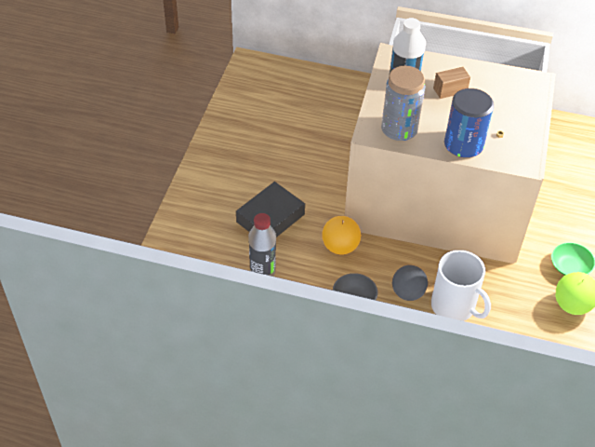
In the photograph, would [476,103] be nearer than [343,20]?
Yes

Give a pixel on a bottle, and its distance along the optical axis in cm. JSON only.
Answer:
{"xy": [408, 47], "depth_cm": 177.3}

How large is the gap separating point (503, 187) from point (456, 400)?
589 millimetres

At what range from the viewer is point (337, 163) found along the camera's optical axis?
6.785 feet

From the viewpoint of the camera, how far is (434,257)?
1.911 meters

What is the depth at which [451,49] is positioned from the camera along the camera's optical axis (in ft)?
6.772

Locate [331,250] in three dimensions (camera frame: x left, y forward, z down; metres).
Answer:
(-0.067, 1.887, 0.054)

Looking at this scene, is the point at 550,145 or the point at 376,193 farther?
the point at 550,145

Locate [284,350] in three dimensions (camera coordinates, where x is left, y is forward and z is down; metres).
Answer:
(0.018, 1.294, 0.171)

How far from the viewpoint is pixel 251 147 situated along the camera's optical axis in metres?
2.093

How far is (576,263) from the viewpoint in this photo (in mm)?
1904

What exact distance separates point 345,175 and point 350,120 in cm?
16.8

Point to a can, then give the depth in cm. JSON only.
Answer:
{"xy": [469, 122], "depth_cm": 167.2}

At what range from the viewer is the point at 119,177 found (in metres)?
3.170

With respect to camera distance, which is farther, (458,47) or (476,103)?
(458,47)

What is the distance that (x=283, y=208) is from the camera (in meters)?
1.935

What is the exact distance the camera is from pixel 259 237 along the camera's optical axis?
1.773m

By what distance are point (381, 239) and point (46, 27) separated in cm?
219.1

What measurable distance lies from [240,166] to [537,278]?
0.661m
